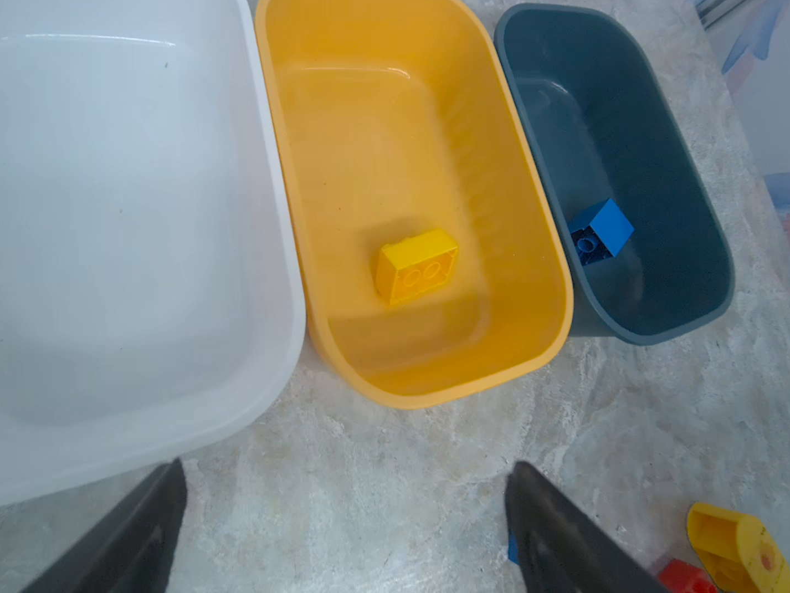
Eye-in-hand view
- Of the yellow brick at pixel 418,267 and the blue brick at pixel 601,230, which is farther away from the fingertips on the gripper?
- the blue brick
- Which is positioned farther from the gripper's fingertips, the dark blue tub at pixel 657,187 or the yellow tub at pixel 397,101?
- the dark blue tub
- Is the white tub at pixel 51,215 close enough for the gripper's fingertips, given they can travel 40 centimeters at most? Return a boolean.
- true
